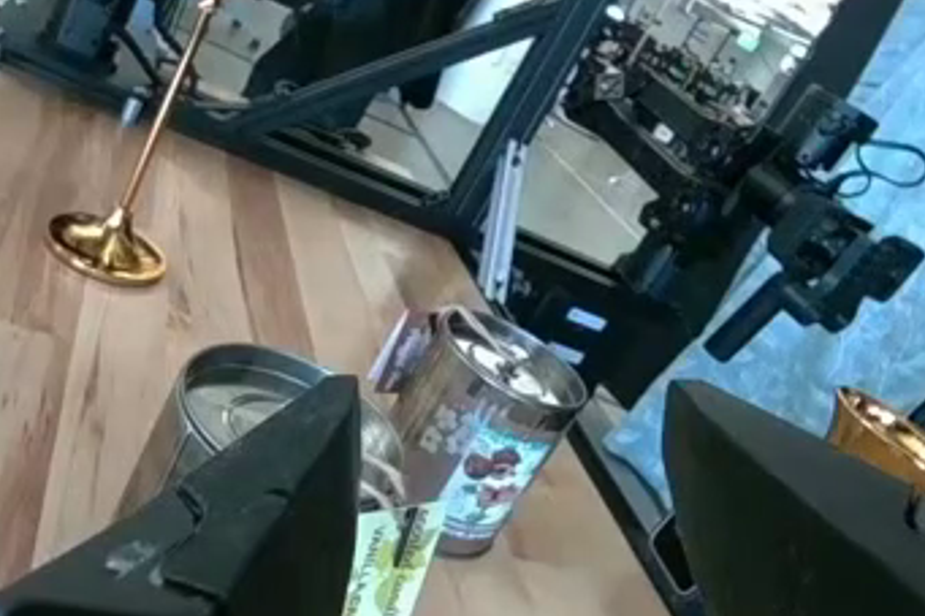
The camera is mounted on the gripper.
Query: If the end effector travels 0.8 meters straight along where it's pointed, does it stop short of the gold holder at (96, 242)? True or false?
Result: false
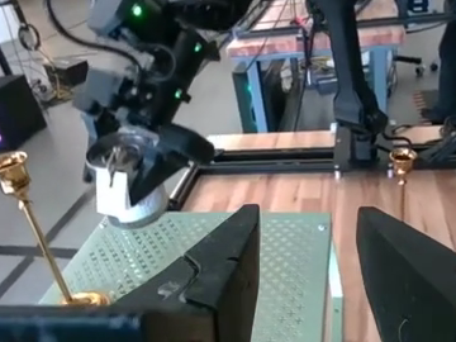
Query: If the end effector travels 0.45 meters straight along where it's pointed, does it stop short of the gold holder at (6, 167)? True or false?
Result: false
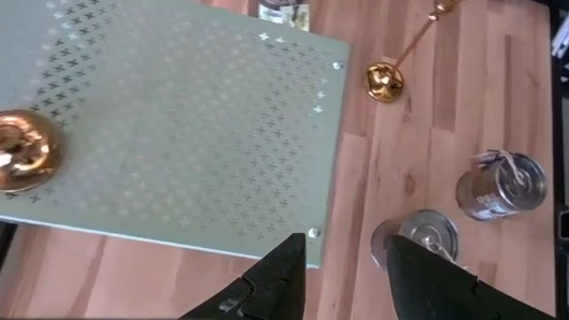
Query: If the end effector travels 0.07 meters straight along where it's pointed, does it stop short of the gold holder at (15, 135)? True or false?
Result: true
